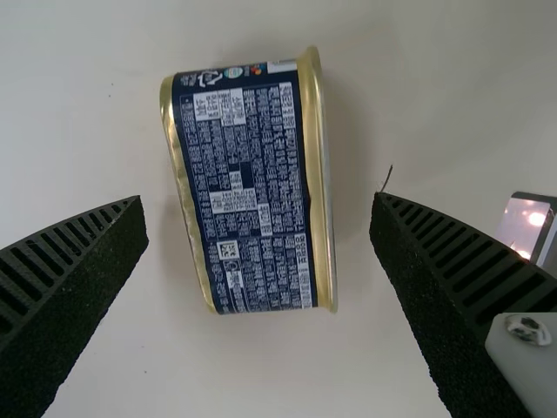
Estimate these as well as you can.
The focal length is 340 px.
> Find the depth of the surface at x=411, y=219. Roughly is fine.
approx. 99 mm
> How far is the surface at x=153, y=179 from me, looking through this camera? Roughly is fine.
approx. 164 mm
> Measure the straight-line distance from the surface at x=76, y=25 to the surface at x=150, y=180. Roughly is fine.
approx. 70 mm
> Work out how far the surface at x=3, y=220 is from the camera's viewpoint. Roughly is fine.
approx. 167 mm
> Between the surface at x=463, y=173 and the surface at x=172, y=47, what's the distance? Roughly is fine.
approx. 151 mm
> Depth to the surface at x=76, y=25, please. Roughly is fine.
approx. 140 mm
> Depth to the surface at x=463, y=173, please. Roughly is fine.
approx. 172 mm
